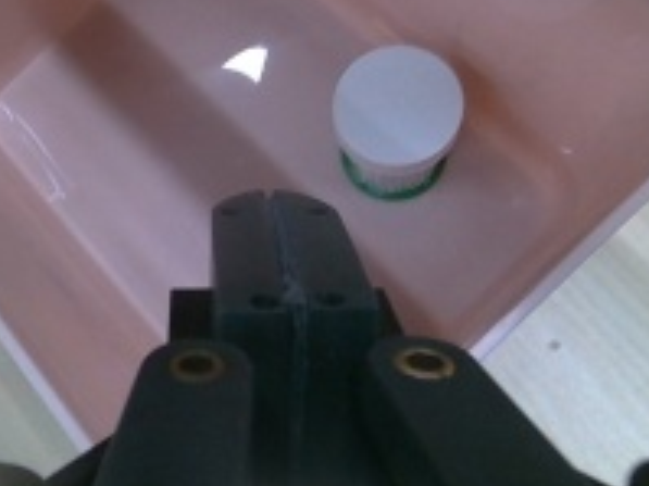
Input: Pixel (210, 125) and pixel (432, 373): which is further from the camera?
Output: pixel (210, 125)
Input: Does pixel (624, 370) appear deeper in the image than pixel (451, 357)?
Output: yes
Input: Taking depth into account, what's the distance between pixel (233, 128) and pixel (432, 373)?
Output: 22.5 centimeters
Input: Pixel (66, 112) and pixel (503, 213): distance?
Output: 18.2 centimeters
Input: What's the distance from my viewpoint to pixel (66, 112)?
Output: 29.3 centimeters
